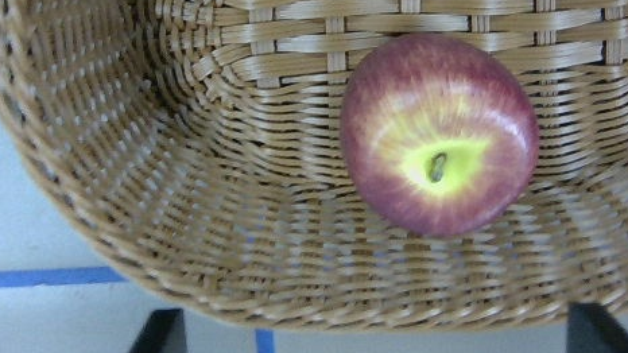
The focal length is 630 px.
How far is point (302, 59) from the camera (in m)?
0.290
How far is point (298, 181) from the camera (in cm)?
30.8
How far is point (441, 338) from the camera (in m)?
0.346
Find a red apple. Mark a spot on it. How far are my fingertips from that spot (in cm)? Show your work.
Where the fingertips would meet: pixel (372, 320), depth ≈ 16.0 cm
Red apple: pixel (438, 121), depth ≈ 23.4 cm
Ahead = object depth − fingertip depth = 23.4 − 16.0 = 7.4 cm
Right of the fingertips ≈ 3.0 cm
Down from the fingertips ≈ -4.7 cm
Total distance = √(ahead² + right² + down²) = √(7.4² + 3.0² + (-4.7)²) = 9.3 cm
